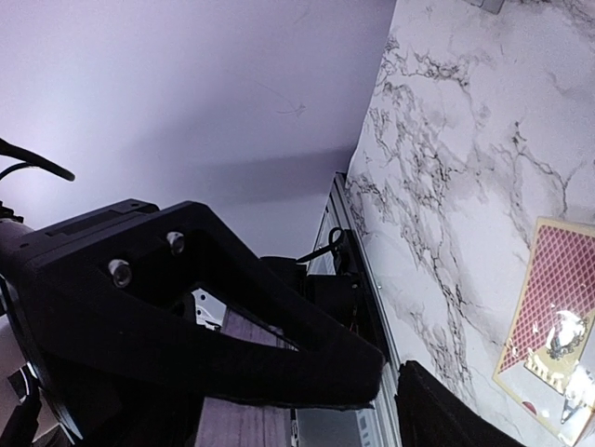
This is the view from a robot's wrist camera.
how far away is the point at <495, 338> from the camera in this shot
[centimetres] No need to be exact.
16
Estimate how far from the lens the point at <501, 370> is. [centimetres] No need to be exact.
13
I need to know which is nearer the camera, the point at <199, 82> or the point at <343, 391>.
point at <343, 391>
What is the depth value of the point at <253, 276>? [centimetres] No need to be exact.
9
